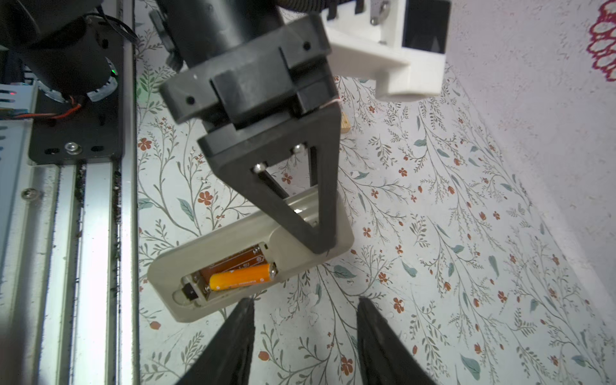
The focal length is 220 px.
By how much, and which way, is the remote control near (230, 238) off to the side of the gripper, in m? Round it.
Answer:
left: 0.04
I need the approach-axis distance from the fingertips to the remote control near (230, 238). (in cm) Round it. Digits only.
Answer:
4
